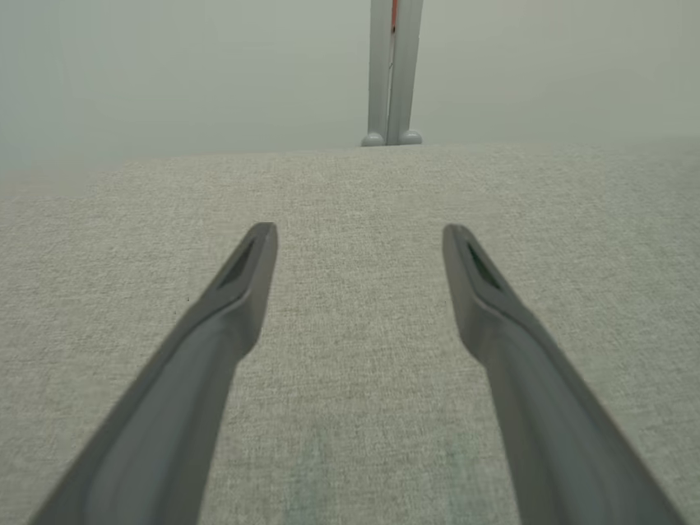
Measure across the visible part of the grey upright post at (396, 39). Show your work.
Physical size: about 7.5 cm
Edge pixels: (369, 38), (418, 40)
Size in pixels = sqrt((418 - 369)^2 + (40 - 38)^2) = 49 px
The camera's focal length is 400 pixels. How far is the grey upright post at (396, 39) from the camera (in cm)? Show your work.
Depth = focal length * physical size / size in pixels = 400 * 7.5 / 49 = 61.2 cm
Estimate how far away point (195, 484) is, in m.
0.062
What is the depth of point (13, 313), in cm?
19.9
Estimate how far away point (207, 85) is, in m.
0.604
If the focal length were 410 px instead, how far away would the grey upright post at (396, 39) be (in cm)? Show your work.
Depth = focal length * physical size / size in pixels = 410 * 7.5 / 49 = 62.8 cm
